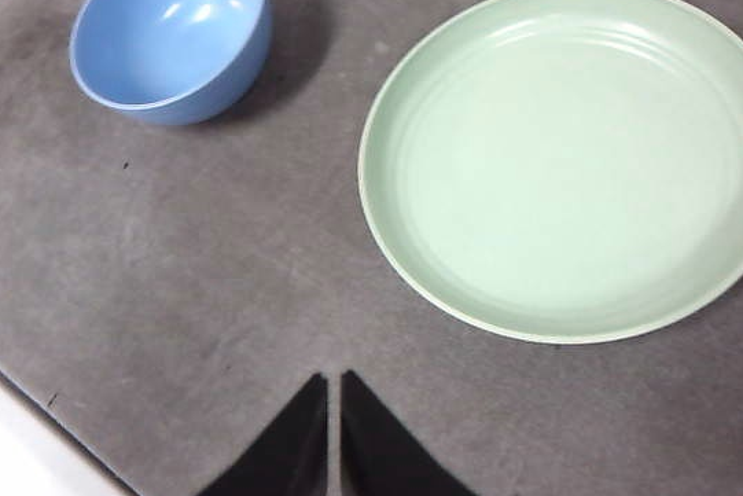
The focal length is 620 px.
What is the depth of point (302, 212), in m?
0.369
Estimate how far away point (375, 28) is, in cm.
40.3
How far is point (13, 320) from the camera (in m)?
0.405
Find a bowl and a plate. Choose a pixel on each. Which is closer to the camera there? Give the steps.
Bowl: pixel (172, 33), depth ≈ 43.9 cm
Plate: pixel (559, 173), depth ≈ 32.5 cm
Compare the depths: 32.5 < 43.9
Closer: plate
